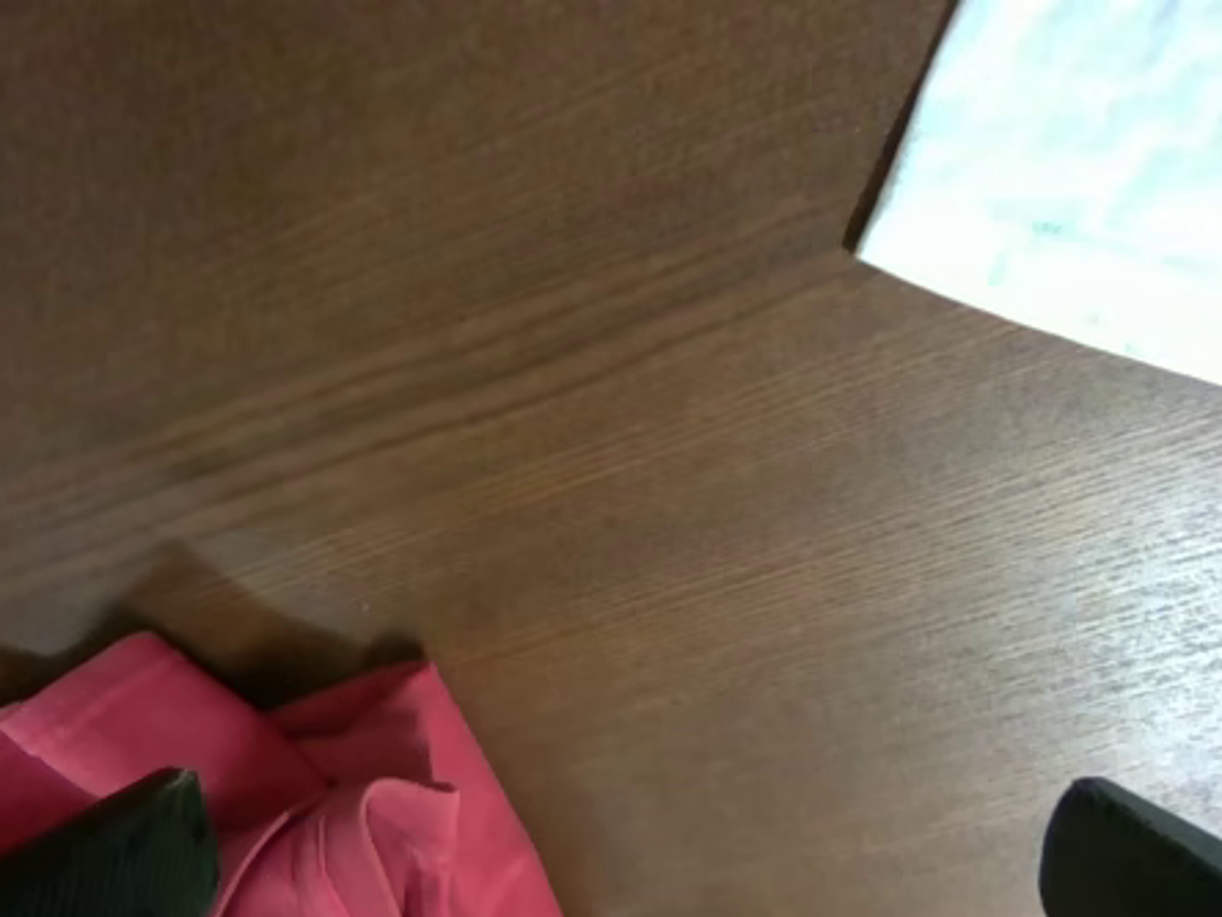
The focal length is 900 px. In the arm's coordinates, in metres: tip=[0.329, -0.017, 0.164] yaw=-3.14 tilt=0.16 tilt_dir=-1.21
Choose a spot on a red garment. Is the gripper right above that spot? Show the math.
Red garment: pixel (345, 879)
Going straight down, the gripper lands at: (665, 447)
Gap right in the picture ≈ -0.084 m
Gap up in the picture ≈ -0.111 m
Picture right, in the arm's axes = (cos(yaw), sin(yaw)) = (cos(-3.14), sin(-3.14)) = (-1.000, -0.002)
Picture up, in the arm's axes = (-sin(yaw), cos(yaw)) = (0.002, -1.000)
Move = gap right × picture right + gap up × picture up = -0.084 × (-1.000, -0.002) + (-0.111) × (0.002, -1.000) = (0.084, 0.111) m
Target = tip + move = (0.329, -0.017) + (0.084, 0.111) = (0.413, 0.094) m
Distance to move = √(0.084² + 0.111²) = 0.139 m
Lined up (within 0.02 m)? 0.139 ≥ 0.02, so no
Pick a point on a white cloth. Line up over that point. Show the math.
White cloth: pixel (1201, 183)
Going straight down, the gripper lands at: (665, 447)
Gap right in the picture ≈ 0.138 m
Gap up in the picture ≈ 0.074 m
Picture right, in the arm's axes = (cos(yaw), sin(yaw)) = (cos(-3.14), sin(-3.14)) = (-1.000, -0.002)
Picture up, in the arm's axes = (-sin(yaw), cos(yaw)) = (0.002, -1.000)
Move = gap right × picture right + gap up × picture up = 0.138 × (-1.000, -0.002) + 0.074 × (0.002, -1.000) = (-0.138, -0.074) m
Target = tip + move = (0.329, -0.017) + (-0.138, -0.074) = (0.191, -0.091) m
Distance to move = √((-0.138)² + (-0.074)²) = 0.157 m
Lined up before moving (within 0.02 m)? 0.157 ≥ 0.02, so no
